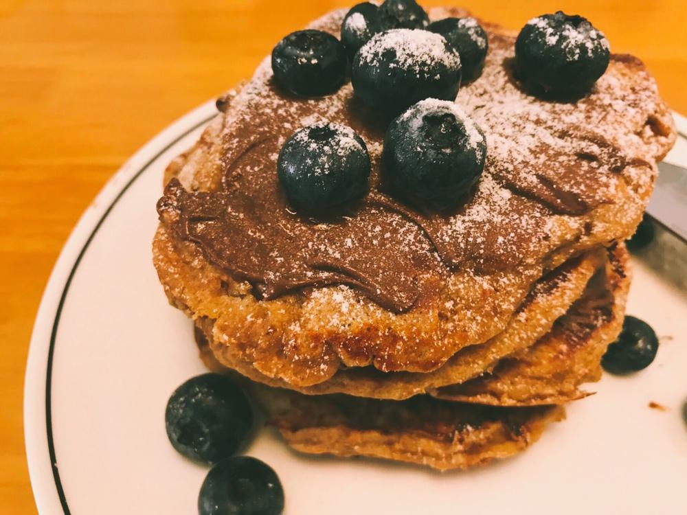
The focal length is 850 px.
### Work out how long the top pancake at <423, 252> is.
About 9.2 cm.

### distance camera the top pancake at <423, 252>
About 14.6 cm.

